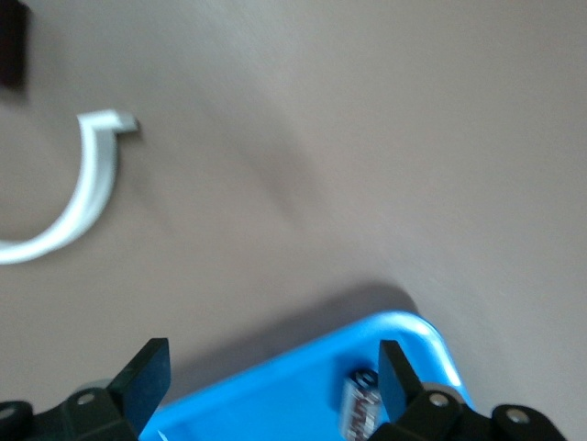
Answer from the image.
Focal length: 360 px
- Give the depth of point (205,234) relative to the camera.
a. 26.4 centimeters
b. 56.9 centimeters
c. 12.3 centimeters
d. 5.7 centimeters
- a
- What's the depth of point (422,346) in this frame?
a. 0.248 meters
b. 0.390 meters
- a
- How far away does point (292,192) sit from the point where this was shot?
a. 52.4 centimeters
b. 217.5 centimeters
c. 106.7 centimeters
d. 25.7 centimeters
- d
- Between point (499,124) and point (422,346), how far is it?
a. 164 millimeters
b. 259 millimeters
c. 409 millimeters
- a
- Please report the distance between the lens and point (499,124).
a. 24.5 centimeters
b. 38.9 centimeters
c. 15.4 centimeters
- a
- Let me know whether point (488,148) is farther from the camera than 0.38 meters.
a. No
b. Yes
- a
